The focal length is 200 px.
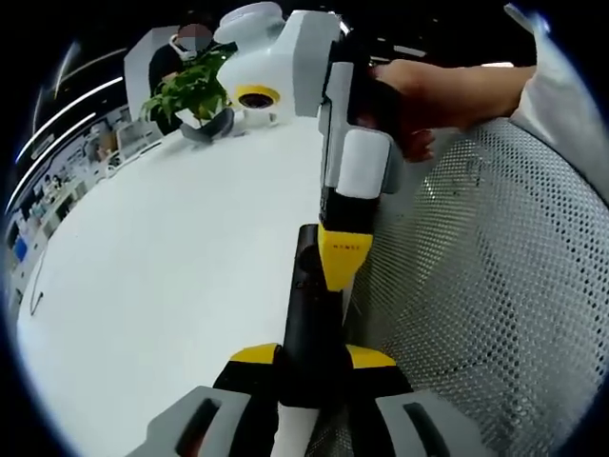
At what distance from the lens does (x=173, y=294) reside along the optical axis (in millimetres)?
152

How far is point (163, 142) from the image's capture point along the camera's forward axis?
629mm

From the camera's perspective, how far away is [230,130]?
1.594ft

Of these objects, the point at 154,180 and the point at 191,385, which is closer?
the point at 191,385

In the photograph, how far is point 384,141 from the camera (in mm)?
78

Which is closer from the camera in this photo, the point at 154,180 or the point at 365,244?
the point at 365,244

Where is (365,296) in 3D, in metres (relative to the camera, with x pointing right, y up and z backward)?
(0.040, -0.041, -0.152)

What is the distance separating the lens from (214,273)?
17.1 cm

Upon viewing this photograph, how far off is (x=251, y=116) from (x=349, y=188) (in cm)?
55.7

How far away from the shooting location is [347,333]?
142 millimetres

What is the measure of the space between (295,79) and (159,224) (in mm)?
263

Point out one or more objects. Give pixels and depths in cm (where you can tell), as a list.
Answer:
- plant (190, 90)
- black remote control (312, 314): 11.3 cm

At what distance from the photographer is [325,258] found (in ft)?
0.366

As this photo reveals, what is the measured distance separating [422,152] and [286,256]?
143 mm

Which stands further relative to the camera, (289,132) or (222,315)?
(289,132)

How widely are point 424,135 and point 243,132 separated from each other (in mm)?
557

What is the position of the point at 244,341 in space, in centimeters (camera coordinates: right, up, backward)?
(-5.2, -7.0, -12.8)

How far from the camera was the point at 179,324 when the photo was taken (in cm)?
13.3
